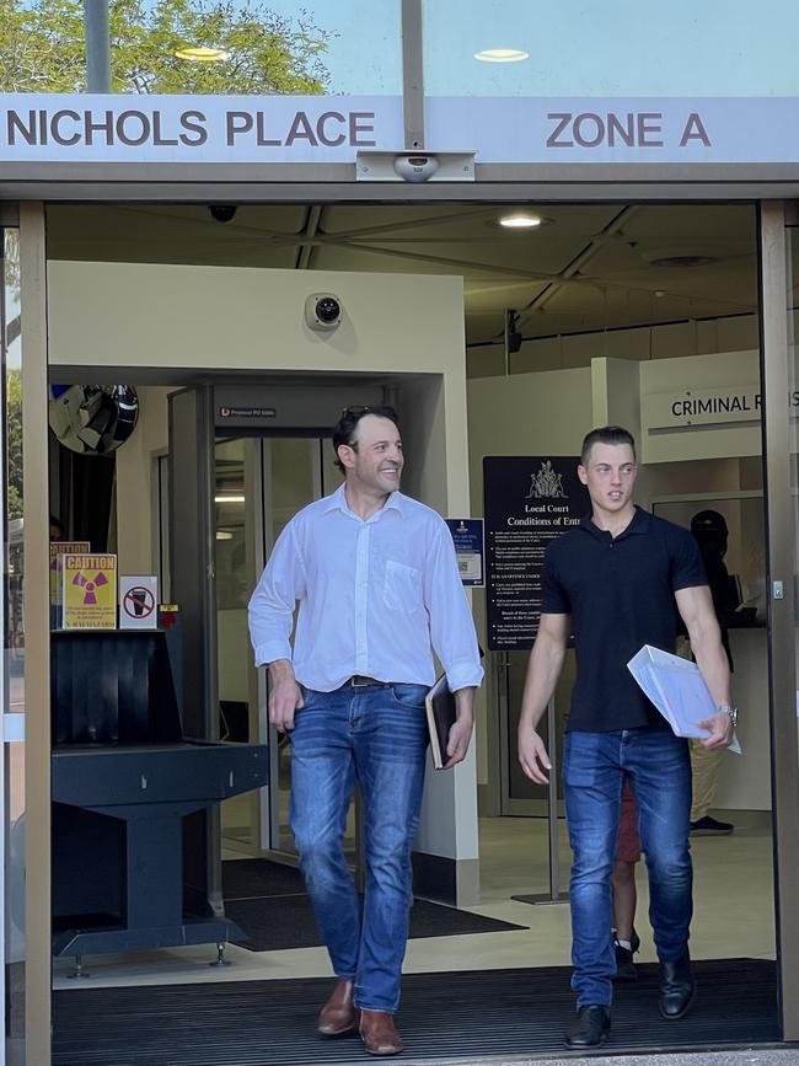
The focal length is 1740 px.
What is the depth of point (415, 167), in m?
4.348
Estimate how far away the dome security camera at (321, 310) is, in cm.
750.4
